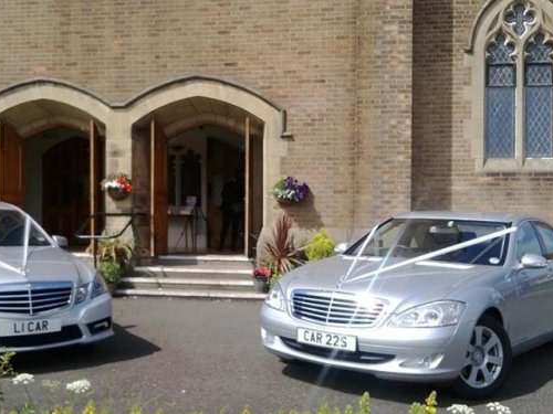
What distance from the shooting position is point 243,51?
11.4 meters

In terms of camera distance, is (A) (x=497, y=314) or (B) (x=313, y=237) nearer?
(A) (x=497, y=314)

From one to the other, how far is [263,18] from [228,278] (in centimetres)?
422

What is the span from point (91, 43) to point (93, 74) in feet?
1.71

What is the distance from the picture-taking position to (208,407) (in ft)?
17.2

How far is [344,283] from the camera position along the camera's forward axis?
5849mm

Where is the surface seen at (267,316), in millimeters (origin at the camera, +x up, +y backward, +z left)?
(-936, -6075, 82)

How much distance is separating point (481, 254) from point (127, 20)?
753 centimetres

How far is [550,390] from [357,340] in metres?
1.83

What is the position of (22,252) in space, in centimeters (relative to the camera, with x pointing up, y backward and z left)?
(-47, -713, 261)

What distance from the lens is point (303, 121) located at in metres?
11.3

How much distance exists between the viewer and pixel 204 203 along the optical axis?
15.5 m

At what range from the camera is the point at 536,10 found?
11239 mm

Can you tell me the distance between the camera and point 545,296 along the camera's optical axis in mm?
6729

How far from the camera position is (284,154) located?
11.4m

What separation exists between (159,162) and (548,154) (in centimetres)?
625

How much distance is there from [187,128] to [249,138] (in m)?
1.46

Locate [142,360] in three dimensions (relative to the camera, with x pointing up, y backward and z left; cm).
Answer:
(-146, -668, 128)

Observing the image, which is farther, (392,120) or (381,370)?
(392,120)

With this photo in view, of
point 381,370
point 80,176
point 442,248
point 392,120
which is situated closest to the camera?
point 381,370

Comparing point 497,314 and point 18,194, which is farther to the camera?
point 18,194

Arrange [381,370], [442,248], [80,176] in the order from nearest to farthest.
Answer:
1. [381,370]
2. [442,248]
3. [80,176]

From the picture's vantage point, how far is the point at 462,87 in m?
11.3
